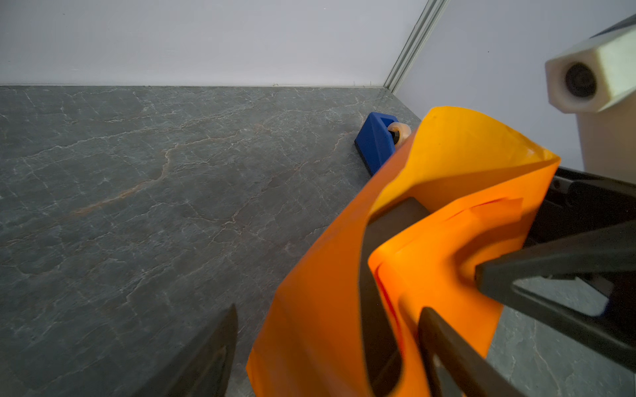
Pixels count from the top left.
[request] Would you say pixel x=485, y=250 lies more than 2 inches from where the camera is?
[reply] yes
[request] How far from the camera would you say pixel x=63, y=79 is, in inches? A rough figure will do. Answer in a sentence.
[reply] In this image, the depth of pixel x=63, y=79 is roughly 11 inches.
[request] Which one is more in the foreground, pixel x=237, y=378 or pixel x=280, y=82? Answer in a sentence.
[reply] In the depth comparison of pixel x=237, y=378 and pixel x=280, y=82, the closer one is pixel x=237, y=378.
